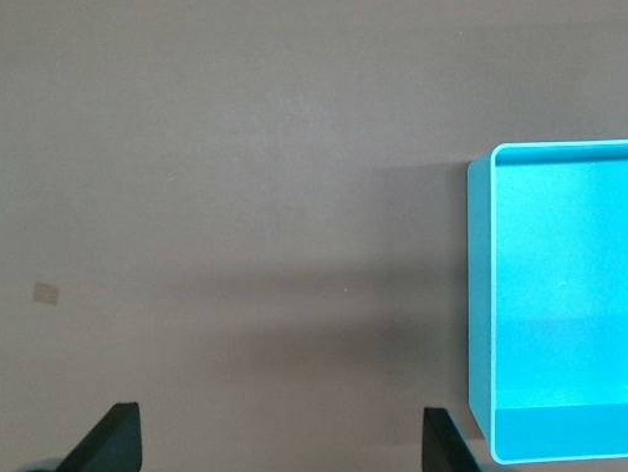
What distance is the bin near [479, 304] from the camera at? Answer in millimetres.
509mm
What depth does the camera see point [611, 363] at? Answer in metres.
0.56m
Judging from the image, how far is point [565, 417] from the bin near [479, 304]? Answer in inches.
7in
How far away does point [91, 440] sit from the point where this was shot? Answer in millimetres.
124mm
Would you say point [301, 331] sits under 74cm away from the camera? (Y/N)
Y
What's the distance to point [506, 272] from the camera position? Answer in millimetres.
558mm
